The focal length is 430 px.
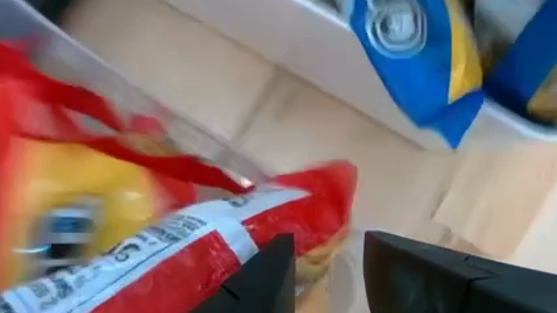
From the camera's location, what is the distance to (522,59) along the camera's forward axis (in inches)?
4.28

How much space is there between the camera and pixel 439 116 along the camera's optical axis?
10.1cm

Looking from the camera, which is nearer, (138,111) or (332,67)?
(332,67)

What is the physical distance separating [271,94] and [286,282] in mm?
127

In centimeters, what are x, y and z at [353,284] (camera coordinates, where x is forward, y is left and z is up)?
(18.2, -3.3, -5.6)

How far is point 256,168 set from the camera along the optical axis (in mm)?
191

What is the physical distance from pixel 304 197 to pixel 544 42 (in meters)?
0.072

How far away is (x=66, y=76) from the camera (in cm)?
20.0

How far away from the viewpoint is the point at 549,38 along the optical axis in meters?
0.101

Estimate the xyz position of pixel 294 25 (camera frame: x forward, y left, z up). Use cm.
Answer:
(14.3, -0.5, 4.3)

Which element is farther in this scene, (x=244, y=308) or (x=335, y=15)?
(x=335, y=15)

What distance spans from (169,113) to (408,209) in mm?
116

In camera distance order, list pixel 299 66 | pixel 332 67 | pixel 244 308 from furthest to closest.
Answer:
pixel 299 66 > pixel 332 67 > pixel 244 308

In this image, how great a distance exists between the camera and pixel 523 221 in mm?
183

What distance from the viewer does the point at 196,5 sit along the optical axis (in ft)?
0.604

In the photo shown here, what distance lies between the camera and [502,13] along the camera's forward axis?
0.340 ft

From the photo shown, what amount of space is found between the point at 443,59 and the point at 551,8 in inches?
1.01
